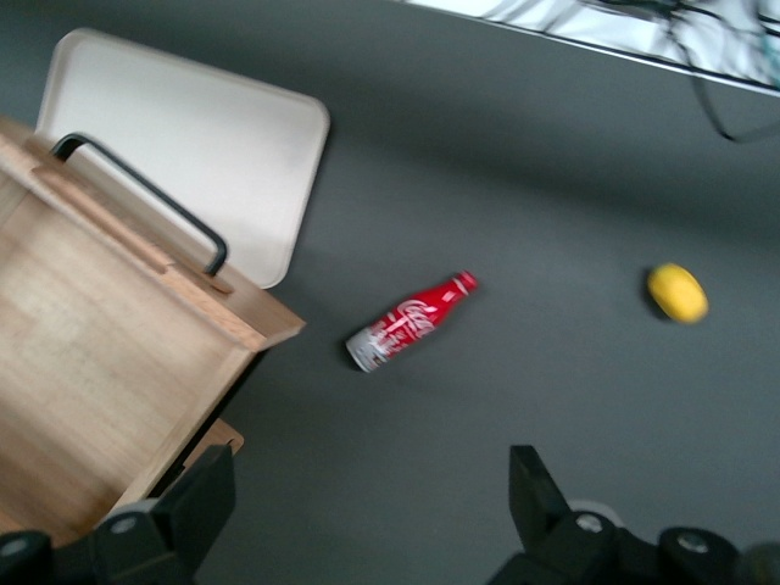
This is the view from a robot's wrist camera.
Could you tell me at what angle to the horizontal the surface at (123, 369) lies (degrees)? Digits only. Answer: 5
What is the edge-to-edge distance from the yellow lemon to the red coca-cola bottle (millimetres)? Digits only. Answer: 231
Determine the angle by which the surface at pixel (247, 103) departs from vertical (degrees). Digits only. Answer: 90
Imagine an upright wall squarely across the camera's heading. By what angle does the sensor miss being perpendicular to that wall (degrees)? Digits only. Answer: 3
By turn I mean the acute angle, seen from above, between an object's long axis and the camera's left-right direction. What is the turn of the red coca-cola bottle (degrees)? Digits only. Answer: 33
